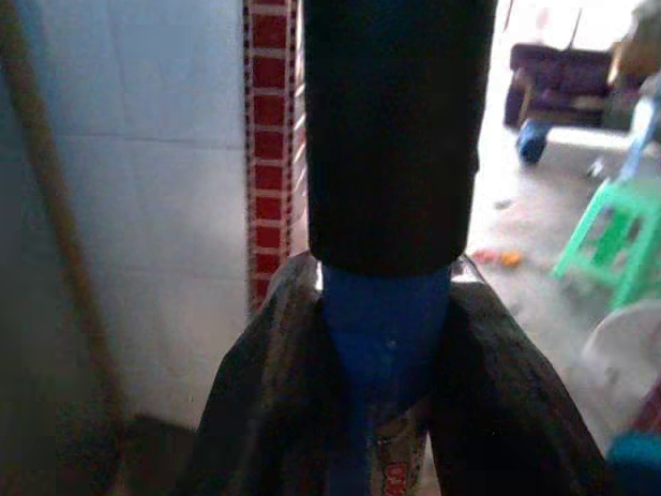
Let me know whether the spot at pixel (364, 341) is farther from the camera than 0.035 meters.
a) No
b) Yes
b)
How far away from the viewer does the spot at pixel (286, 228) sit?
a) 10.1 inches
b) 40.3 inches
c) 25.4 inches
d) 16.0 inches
c)
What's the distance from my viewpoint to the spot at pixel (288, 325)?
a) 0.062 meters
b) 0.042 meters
a)
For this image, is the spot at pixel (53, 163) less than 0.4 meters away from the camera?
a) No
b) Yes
a)
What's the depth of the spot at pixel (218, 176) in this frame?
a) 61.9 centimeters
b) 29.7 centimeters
a)
